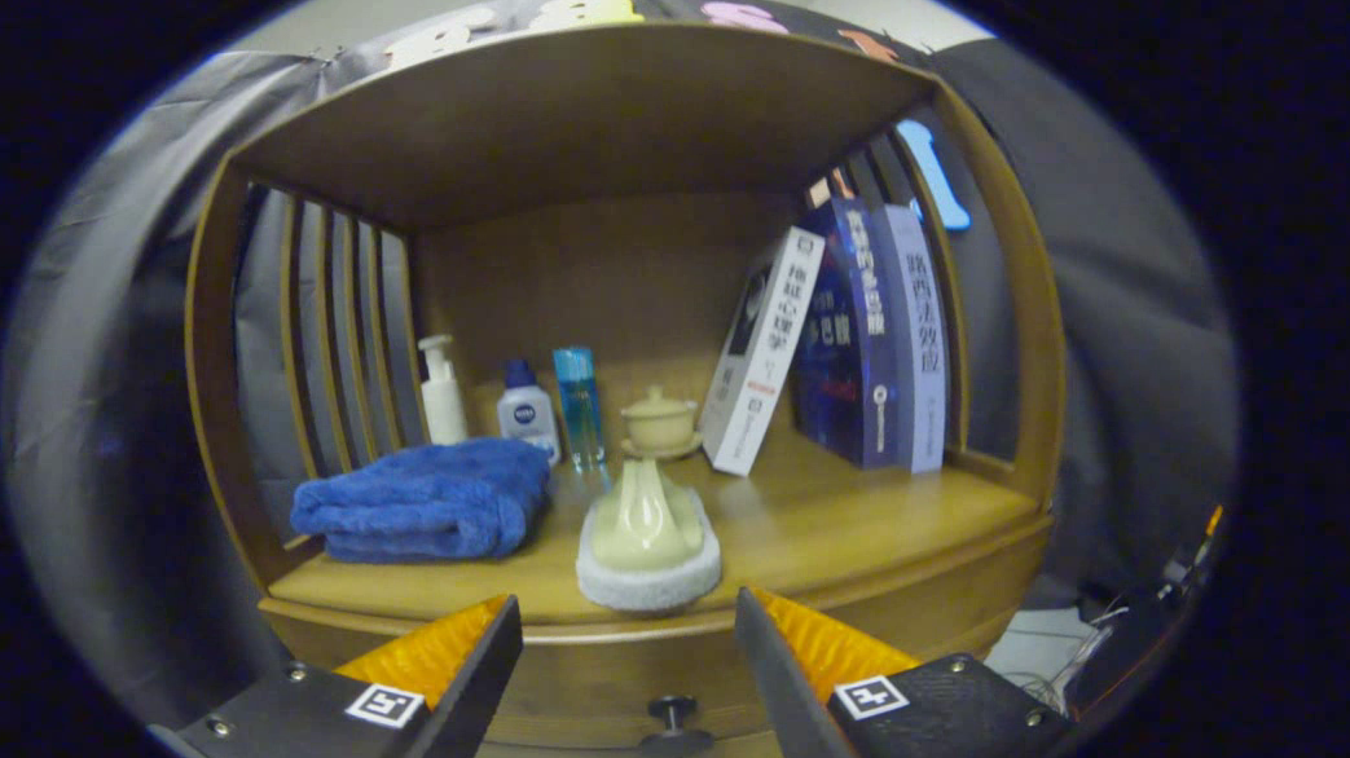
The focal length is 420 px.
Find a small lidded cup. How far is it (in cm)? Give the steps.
Pixel: (658, 426)
Edge pixels: (623, 422), (695, 422)
Size in the image = 695 - 623 = 72 px
Actual size ≈ 7.2 cm
Depth = focal length × actual size / size in the image = 420 × 7.2 / 72 = 42.0 cm
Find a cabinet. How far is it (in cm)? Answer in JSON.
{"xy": [623, 682], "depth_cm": 17.8}
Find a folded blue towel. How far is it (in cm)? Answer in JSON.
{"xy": [427, 498], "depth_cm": 23.8}
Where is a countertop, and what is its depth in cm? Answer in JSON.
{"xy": [867, 524], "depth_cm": 23.1}
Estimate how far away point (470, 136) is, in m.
0.251
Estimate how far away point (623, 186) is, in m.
0.432
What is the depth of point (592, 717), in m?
0.183
